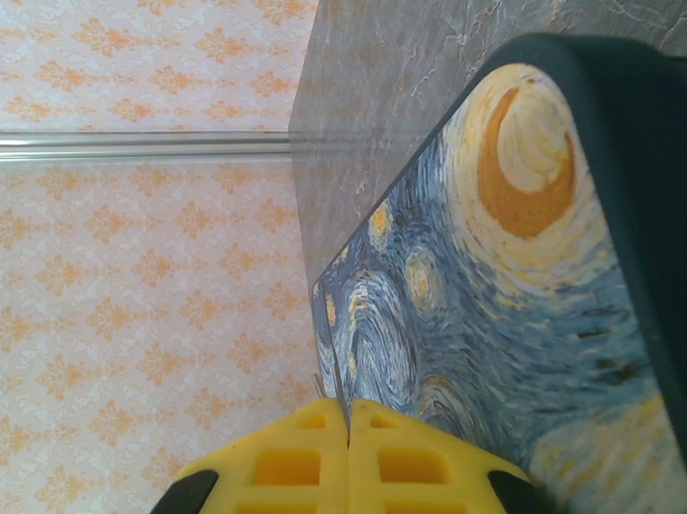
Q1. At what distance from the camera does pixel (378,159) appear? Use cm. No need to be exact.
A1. Depth: 32cm.

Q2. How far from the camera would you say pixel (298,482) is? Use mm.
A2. Estimated at 74mm.

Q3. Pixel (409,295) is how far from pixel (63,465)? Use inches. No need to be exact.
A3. Looks like 26in.

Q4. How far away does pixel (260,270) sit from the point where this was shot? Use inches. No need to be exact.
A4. I'd estimate 27in.

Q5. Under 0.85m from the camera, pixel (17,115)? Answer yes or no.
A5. Yes.

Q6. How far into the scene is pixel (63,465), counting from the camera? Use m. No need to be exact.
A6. Somewhere near 0.58m.

